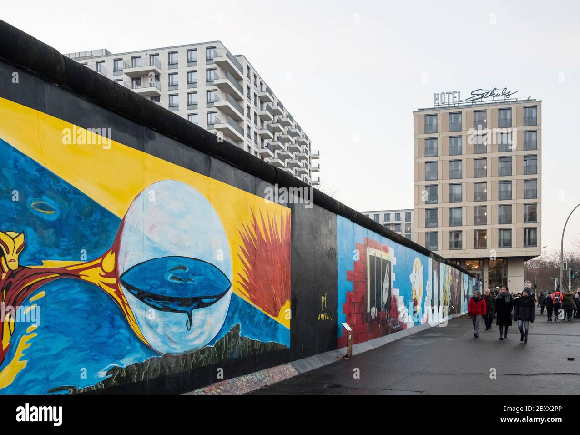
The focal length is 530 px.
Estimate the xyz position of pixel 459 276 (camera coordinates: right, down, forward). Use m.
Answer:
(12.00, 4.18, 37.50)

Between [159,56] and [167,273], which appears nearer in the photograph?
[167,273]

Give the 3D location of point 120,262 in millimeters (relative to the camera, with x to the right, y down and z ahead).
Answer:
(-1765, 472, 5504)

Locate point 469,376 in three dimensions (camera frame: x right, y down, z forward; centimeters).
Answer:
(301, 267, 889)

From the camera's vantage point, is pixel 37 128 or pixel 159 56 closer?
pixel 37 128

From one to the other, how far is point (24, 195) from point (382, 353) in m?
10.2

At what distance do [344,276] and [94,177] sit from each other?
857 centimetres

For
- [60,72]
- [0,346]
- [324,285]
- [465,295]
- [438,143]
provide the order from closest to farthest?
[0,346] → [60,72] → [324,285] → [465,295] → [438,143]

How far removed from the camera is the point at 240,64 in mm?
71361

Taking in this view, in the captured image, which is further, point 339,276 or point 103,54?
point 103,54

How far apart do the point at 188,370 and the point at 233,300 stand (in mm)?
1434

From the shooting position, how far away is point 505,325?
1692 cm

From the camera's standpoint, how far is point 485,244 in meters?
64.9

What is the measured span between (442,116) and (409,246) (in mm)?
50812

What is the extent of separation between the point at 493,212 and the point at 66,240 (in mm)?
65958

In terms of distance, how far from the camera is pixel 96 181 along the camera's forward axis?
17.2 feet

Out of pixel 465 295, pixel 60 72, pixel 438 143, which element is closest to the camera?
pixel 60 72

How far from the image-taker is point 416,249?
2221cm

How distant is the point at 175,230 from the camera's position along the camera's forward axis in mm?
6474

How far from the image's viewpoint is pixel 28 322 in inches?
172

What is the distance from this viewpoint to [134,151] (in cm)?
591

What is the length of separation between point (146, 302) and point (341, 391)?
3.31m

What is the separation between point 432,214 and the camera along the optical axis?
67.5 m
